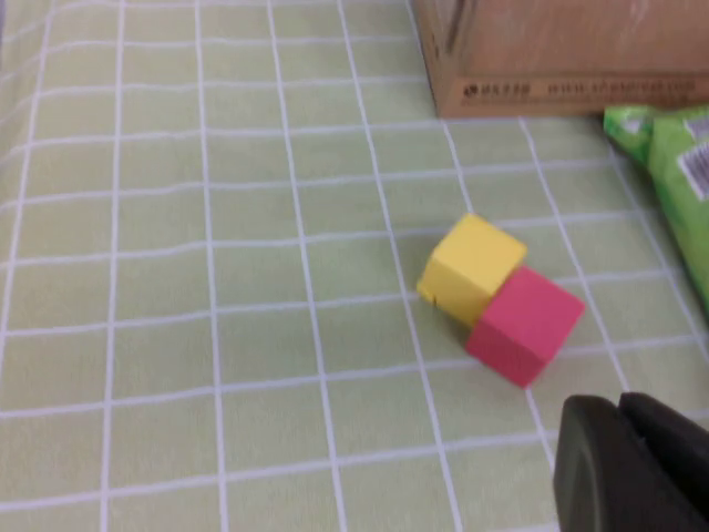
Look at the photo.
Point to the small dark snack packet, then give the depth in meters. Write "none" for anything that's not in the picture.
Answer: none
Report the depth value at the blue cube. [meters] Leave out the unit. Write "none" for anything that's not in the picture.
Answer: none
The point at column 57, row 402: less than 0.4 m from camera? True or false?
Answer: True
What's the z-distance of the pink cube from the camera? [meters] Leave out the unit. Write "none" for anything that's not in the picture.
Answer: 0.301
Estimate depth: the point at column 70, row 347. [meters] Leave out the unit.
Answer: 0.316
